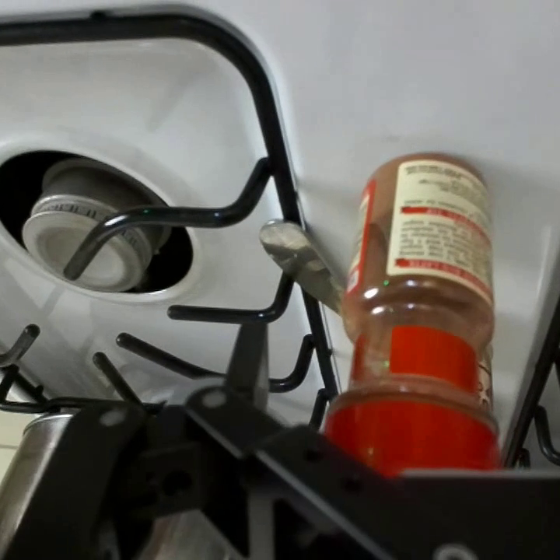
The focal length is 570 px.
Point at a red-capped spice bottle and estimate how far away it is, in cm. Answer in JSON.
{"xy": [421, 288], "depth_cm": 15.2}
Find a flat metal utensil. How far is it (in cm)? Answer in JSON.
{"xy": [305, 261], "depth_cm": 23.3}
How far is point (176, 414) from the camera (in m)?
0.118
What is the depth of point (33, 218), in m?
0.261
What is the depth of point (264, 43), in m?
0.167
